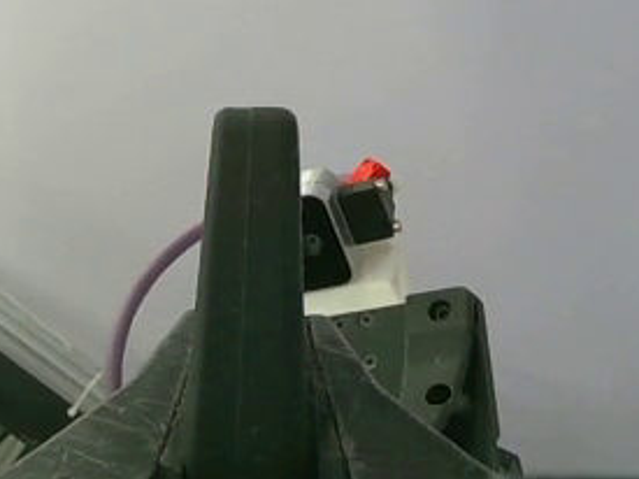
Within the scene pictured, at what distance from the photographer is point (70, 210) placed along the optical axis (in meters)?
0.84

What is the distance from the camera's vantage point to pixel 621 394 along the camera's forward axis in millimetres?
811

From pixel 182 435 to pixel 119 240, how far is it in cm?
77.2

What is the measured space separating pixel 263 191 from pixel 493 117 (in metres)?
0.66

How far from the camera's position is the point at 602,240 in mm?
771

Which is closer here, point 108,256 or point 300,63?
point 300,63

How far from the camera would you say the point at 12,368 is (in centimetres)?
95.5

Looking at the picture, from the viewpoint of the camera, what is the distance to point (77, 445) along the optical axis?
0.09 metres

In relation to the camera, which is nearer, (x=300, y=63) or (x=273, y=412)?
(x=273, y=412)

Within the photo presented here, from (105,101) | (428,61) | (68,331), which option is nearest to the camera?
(428,61)

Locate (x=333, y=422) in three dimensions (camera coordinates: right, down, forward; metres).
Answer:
(0.001, 0.019, 0.098)

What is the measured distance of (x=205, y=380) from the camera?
9.6 cm

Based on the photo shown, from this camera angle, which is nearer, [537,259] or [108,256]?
[537,259]

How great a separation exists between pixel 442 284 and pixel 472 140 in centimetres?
13.0

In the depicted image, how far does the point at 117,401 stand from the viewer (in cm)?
10.2

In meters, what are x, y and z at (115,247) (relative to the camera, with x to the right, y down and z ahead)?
(-0.191, 0.008, 0.848)

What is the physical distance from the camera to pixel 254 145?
0.12 metres

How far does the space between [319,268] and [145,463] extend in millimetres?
268

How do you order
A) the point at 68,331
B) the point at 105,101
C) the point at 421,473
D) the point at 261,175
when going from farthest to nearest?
the point at 68,331 → the point at 105,101 → the point at 261,175 → the point at 421,473

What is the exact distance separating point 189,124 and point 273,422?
2.371 ft

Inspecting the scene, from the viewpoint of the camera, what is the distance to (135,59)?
0.79 meters

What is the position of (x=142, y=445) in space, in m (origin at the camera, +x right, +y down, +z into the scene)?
(-0.017, 0.020, 0.089)

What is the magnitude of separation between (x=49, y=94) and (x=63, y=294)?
194mm
